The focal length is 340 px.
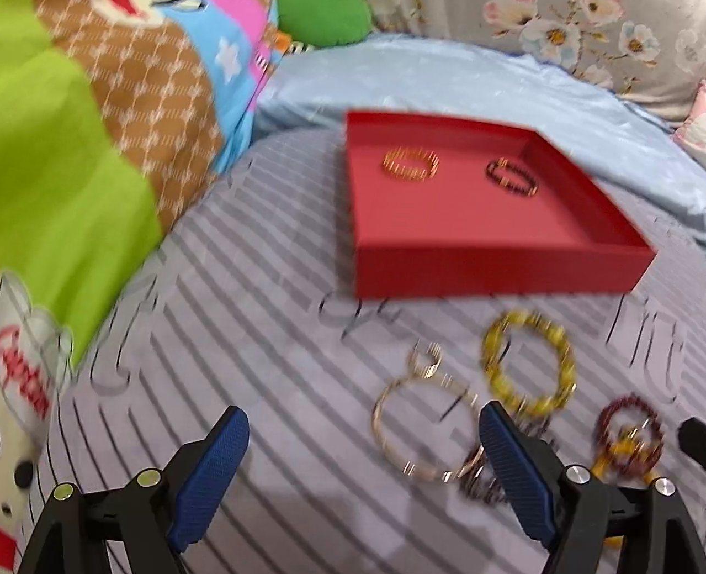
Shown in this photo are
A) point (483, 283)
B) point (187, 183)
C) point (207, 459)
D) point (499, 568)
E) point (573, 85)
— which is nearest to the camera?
point (207, 459)

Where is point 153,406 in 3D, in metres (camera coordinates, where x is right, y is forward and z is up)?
(-0.114, 0.161, -0.065)

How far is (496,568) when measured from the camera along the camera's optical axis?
10.7cm

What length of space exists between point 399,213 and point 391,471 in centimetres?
20.4

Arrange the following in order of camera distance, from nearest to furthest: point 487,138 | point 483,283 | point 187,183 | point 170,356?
point 170,356 < point 483,283 < point 187,183 < point 487,138

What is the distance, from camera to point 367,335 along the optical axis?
0.198 metres

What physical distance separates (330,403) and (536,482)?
0.394 feet

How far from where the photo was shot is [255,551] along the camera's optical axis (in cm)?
11.5

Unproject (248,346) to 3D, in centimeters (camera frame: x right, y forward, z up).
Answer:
(-6.2, 19.1, -3.4)

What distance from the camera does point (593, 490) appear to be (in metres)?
0.055

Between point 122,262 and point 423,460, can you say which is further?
point 122,262

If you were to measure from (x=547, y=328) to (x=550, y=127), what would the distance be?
39.0 cm

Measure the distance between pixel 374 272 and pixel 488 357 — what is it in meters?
0.083

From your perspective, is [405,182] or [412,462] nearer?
[412,462]

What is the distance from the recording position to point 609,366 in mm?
179

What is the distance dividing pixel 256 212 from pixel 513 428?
0.257 meters

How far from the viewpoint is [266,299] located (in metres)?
0.216

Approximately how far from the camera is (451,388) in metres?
0.175

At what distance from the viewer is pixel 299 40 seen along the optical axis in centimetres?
73.6

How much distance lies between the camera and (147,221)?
244mm

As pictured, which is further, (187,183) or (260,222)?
(187,183)

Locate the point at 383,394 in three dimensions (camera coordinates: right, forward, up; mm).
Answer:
(16, 173, -57)

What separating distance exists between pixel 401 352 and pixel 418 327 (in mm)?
21
